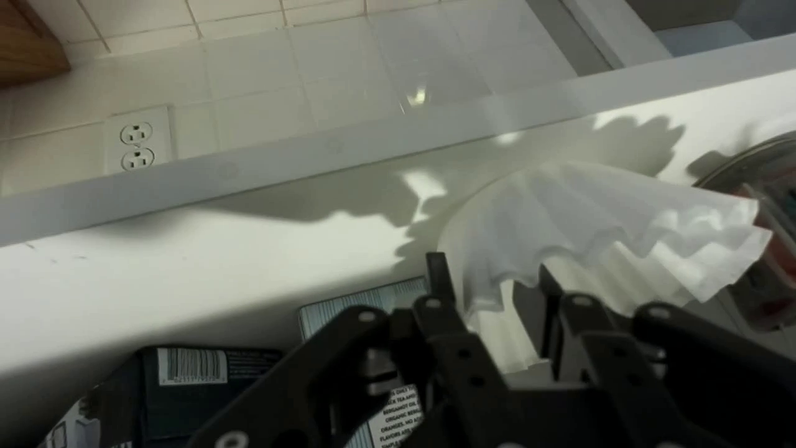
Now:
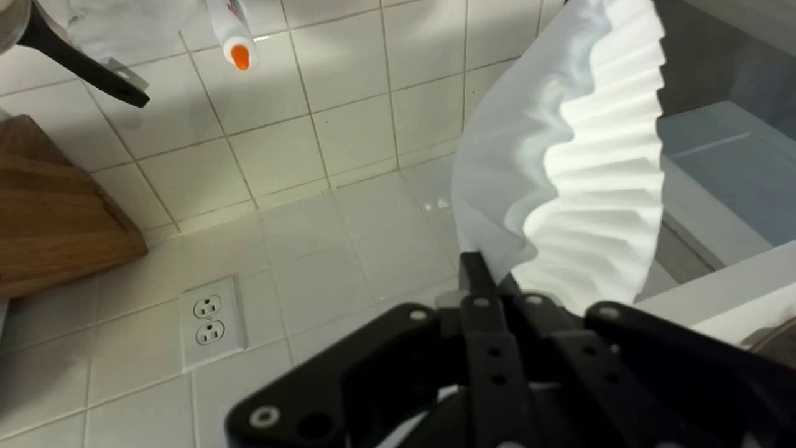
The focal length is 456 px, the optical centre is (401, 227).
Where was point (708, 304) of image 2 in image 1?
[662, 84]
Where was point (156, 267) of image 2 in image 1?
[80, 87]
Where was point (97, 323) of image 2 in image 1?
[10, 138]
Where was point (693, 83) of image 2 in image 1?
out of view
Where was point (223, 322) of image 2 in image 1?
[153, 150]
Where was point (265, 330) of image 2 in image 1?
[198, 163]
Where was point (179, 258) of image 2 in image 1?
[107, 81]
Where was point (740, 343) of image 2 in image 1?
[686, 172]
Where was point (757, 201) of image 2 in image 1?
hidden
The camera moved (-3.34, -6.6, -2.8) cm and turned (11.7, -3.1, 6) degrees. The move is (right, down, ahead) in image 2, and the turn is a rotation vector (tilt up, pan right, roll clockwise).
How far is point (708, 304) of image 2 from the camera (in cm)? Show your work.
Match in image 1: (662, 84)
Lens distortion: small
Corrected for the turn = (662, 84) rotated by (-11.7, 3.1, -6) degrees = (671, 152)
Disparity in y = 152 - 304 = -152 px
Pixels from centre = 152 - 227 = -75 px
Depth = (focal length * move down - pixels from centre * move ahead) / disparity = (456 * (-6.6) - (-75) * (-2.8)) / (-152) = (-3009.6 - 210) / (-152) = -3219.6 / (-152) = 21.2 cm
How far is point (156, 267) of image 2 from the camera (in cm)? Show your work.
Match in image 1: (80, 87)
Lens distortion: small
Corrected for the turn = (80, 87) rotated by (-11.7, 3.1, -6) degrees = (118, 217)
Disparity in y = 217 - 267 = -50 px
Pixels from centre = 217 - 227 = -10 px
Depth = (focal length * move down - pixels from centre * move ahead) / disparity = (456 * (-6.6) - (-10) * (-2.8)) / (-50) = (-3009.6 - 28) / (-50) = -3037.6 / (-50) = 60.8 cm
